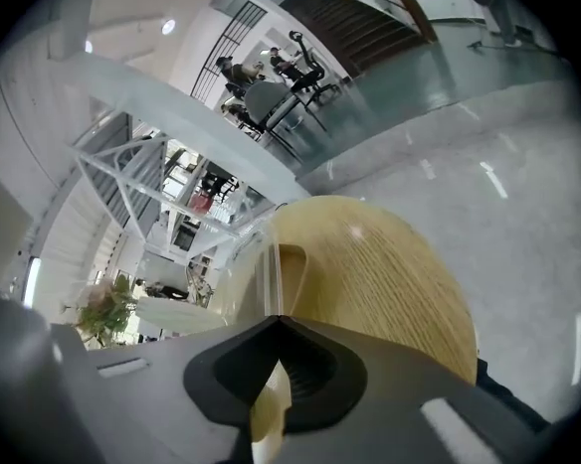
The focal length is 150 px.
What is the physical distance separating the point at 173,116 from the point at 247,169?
61.8 centimetres

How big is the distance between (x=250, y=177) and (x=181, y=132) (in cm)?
58.7

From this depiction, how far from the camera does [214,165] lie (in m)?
1.398

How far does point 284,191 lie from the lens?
1.190m

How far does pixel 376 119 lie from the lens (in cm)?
92.3

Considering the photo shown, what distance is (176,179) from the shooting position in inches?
207.71

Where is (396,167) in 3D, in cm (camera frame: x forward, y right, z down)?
(94.3, 77.4, -47.7)

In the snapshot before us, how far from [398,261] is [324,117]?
2000 mm

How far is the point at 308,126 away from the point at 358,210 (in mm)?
2043

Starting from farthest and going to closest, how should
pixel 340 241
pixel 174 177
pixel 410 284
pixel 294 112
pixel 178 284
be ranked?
pixel 174 177 > pixel 178 284 > pixel 294 112 > pixel 340 241 > pixel 410 284

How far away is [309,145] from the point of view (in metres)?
1.450

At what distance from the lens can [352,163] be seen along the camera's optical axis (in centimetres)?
104.9

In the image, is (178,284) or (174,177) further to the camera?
(174,177)

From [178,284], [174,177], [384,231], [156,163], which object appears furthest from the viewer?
[174,177]

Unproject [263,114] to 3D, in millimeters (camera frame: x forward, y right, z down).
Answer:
(1204, -239, -1104)

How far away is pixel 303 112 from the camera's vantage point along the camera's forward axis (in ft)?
7.164

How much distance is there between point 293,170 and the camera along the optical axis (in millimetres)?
1427

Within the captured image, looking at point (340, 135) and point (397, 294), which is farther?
point (340, 135)

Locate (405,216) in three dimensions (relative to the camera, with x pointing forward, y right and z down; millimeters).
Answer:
(776, 678, -101)

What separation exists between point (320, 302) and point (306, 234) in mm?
106

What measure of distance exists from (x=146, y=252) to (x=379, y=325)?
5.667 metres

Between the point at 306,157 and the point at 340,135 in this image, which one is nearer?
the point at 340,135

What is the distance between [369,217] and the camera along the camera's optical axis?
18.5 centimetres
